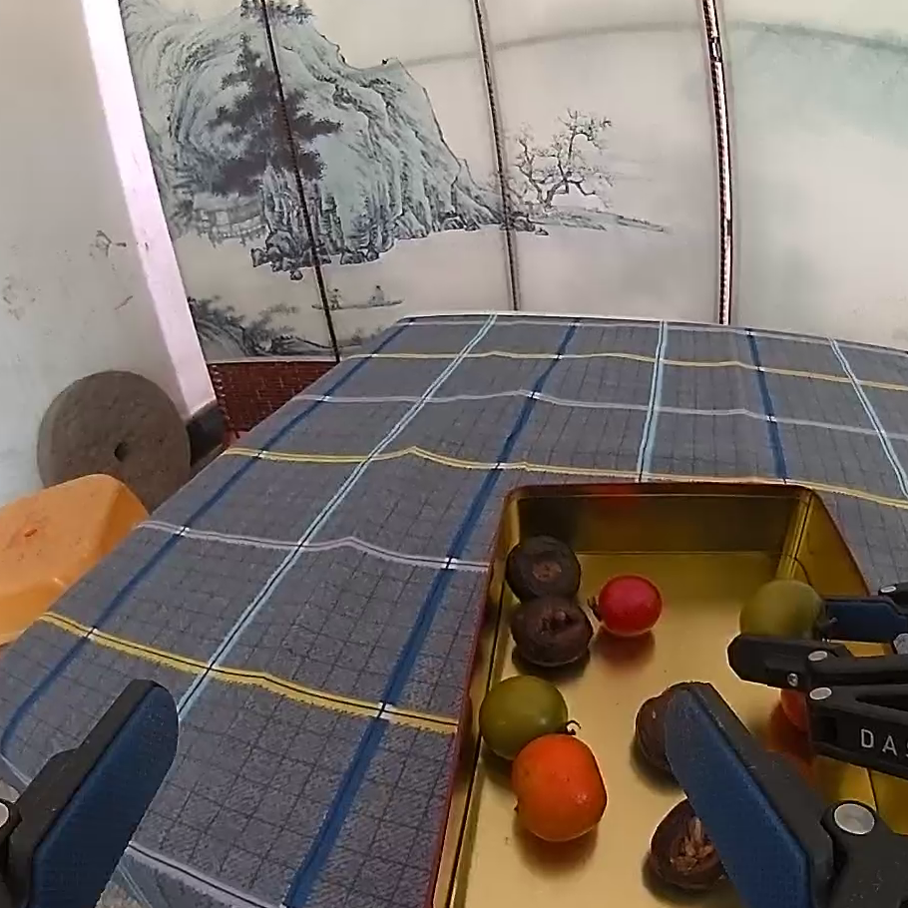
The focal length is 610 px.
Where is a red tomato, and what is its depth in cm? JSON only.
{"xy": [629, 605], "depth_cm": 27.6}
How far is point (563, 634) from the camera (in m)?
0.276
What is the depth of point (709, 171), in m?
0.801
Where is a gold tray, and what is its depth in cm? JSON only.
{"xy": [657, 515], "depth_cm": 31.9}
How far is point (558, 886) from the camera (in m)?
0.194
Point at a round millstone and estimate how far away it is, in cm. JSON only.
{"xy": [113, 443], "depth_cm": 150.7}
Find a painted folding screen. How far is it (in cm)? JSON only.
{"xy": [517, 136], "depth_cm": 104.6}
